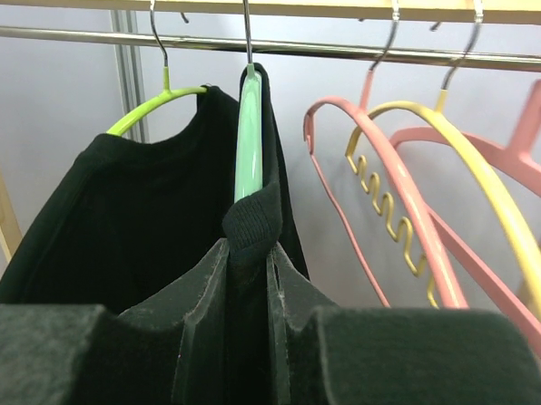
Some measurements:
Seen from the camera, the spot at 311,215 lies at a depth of 23 in.
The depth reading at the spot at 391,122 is 18 in.
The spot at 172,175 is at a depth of 12 in.
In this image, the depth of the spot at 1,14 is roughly 15 in.
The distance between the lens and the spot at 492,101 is 16 in.
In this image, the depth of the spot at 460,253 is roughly 13 in.
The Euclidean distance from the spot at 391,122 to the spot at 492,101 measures 4 in.
